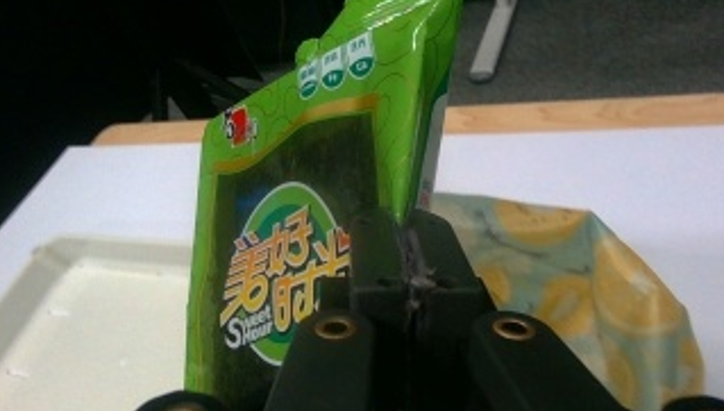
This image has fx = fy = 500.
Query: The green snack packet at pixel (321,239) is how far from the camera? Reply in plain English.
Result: The green snack packet at pixel (321,239) has a depth from the camera of 0.13 meters.
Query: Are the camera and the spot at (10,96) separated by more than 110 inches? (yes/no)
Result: no
